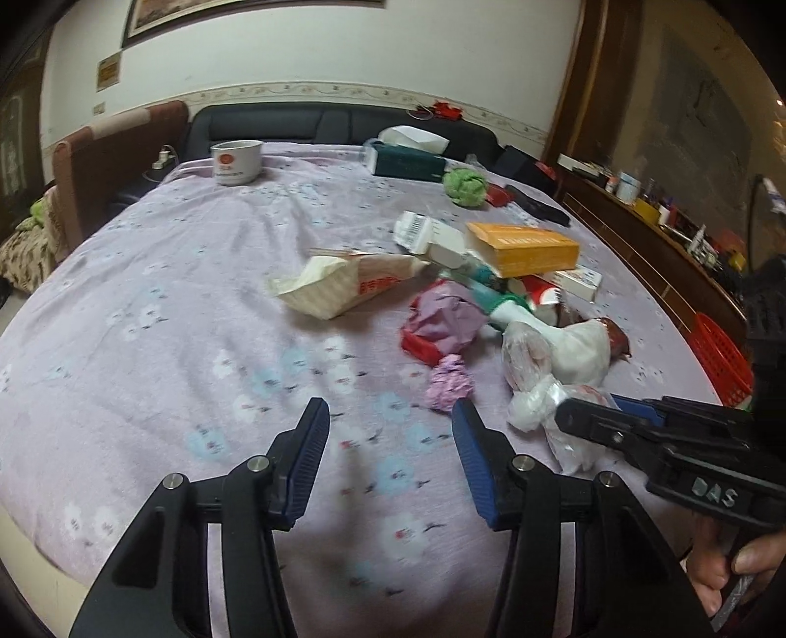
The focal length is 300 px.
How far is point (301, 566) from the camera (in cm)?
9.3
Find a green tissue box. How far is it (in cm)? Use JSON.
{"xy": [410, 165], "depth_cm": 50.8}
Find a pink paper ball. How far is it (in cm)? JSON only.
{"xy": [450, 383], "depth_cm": 16.3}
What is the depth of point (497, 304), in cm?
21.1
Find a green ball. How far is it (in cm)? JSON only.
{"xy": [464, 184], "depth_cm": 44.6}
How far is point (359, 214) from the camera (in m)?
0.36
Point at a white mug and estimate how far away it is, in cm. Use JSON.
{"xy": [237, 162], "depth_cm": 36.6}
